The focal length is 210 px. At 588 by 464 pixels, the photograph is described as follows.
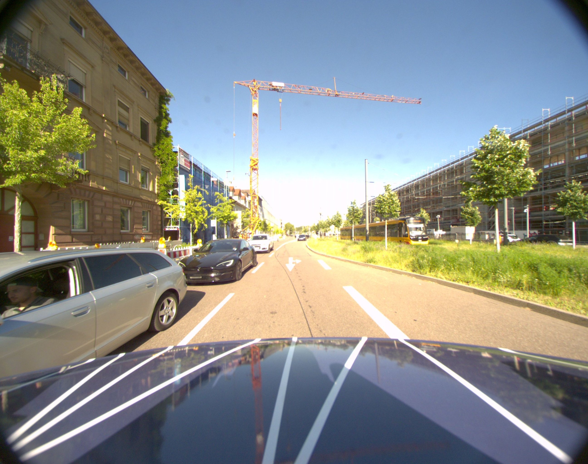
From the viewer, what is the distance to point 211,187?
26.9m

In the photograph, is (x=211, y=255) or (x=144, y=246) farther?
(x=144, y=246)

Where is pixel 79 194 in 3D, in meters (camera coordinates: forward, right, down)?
(11.70, -12.20, -2.22)

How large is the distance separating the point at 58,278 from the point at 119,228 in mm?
15765

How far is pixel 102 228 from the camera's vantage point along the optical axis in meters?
13.1

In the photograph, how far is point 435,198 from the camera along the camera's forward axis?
6367 cm

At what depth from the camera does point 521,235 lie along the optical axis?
31229 millimetres

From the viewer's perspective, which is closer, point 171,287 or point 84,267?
point 84,267

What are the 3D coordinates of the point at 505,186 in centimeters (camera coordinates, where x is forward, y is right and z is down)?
(748, 760, -172)

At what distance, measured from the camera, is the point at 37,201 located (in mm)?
9980

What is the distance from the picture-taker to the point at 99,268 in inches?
105

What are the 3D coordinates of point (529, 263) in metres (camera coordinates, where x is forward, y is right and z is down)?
(6.60, 7.50, 0.94)

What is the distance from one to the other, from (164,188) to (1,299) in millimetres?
19879

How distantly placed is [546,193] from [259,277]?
169ft

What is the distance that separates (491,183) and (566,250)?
17109 millimetres

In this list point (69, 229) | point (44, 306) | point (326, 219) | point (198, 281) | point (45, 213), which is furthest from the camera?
point (326, 219)

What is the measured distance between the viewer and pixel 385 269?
339 inches

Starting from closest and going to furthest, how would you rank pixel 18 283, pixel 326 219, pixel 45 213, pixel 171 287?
pixel 18 283 < pixel 171 287 < pixel 45 213 < pixel 326 219

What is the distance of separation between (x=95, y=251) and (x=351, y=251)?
14268mm

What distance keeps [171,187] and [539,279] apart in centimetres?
2280

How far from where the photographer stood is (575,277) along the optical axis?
5.42 meters

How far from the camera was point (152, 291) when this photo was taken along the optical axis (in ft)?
10.7
